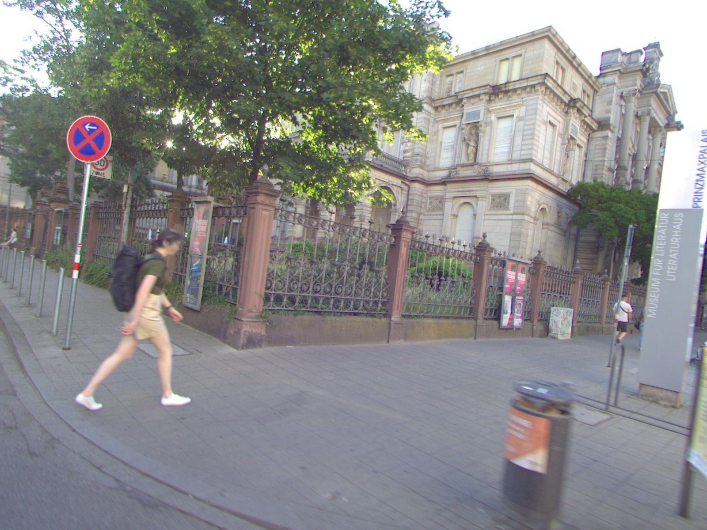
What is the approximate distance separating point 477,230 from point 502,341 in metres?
17.0

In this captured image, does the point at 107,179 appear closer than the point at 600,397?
No

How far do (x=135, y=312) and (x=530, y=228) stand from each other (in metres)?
25.7

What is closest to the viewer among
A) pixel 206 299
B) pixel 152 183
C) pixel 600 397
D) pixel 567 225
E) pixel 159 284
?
pixel 159 284

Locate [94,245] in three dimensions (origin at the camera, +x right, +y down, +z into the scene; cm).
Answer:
(-838, -60, 1419)

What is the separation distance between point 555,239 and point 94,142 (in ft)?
93.4

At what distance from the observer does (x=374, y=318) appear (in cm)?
872

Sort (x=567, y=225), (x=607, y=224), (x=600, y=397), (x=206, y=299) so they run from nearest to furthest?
(x=600, y=397) → (x=206, y=299) → (x=607, y=224) → (x=567, y=225)

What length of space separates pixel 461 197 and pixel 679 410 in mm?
23380

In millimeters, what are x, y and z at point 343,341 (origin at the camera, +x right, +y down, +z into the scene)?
(-187, 1365, 8070)

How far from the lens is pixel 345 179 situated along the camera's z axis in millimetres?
9226

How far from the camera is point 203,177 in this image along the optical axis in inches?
426

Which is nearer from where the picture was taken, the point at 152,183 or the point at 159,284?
the point at 159,284

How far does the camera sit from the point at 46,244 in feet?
71.1

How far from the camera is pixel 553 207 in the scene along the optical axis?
2800 centimetres

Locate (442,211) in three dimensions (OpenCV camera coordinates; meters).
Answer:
(6.10, -3.51, 29.95)

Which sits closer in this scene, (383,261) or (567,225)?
(383,261)

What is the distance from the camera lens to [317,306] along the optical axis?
7805 mm

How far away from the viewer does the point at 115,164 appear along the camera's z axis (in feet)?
33.8

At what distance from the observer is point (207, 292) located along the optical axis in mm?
7902

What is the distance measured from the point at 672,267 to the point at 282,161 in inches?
257

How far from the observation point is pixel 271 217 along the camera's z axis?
6881 millimetres

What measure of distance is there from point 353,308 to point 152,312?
492 centimetres
